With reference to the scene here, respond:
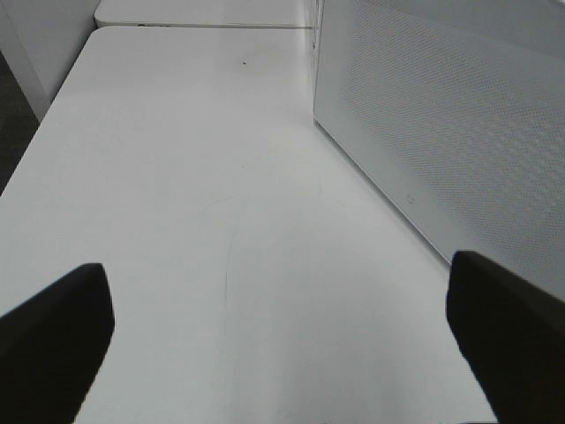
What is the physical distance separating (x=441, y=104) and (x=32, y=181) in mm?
436

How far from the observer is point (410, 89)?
0.37 metres

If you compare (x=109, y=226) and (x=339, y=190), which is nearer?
(x=109, y=226)

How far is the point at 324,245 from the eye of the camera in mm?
435

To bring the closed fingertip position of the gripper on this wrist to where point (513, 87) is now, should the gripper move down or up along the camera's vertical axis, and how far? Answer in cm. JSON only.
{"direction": "up", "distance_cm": 9.9}

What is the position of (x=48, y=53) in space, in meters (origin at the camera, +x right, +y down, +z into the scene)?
(-0.319, -0.191, 0.603)

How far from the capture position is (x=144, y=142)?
1.762 ft

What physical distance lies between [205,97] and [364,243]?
0.31 metres

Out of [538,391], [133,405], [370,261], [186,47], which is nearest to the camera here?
[538,391]

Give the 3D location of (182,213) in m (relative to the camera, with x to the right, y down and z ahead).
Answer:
(-0.105, 0.022, 0.463)

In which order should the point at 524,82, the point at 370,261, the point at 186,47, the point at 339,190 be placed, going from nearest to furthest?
the point at 524,82
the point at 370,261
the point at 339,190
the point at 186,47

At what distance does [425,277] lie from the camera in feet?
1.35

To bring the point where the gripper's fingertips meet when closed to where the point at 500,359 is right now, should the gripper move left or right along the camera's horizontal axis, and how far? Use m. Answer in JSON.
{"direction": "right", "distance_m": 0.049}

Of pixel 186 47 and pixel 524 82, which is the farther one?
pixel 186 47

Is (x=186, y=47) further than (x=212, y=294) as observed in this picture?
Yes

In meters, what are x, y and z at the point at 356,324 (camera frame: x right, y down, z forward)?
(0.065, 0.115, 0.380)

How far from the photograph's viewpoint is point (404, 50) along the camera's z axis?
1.187 ft

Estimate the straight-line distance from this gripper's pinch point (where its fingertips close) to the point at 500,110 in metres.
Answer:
0.25

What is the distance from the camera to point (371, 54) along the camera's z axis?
40.3 cm

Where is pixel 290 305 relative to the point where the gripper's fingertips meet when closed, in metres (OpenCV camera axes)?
(0.008, 0.069, 0.271)

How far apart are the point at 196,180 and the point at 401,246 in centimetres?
23.4

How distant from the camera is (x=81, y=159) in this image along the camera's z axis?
517 millimetres

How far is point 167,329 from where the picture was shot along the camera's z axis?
37.7cm

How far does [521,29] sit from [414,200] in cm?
19.7

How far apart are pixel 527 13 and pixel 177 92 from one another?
1.489 feet

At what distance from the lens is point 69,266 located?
1.375 ft

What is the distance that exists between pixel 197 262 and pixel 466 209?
0.814 ft
